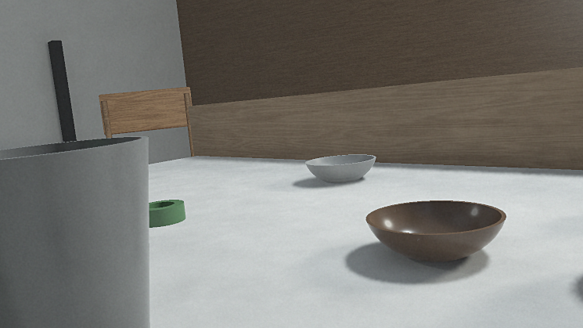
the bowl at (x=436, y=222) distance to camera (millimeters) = 408
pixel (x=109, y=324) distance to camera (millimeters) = 207
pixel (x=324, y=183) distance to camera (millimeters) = 699
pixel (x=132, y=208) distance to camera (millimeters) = 212
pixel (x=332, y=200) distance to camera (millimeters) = 582
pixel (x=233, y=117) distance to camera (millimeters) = 1115
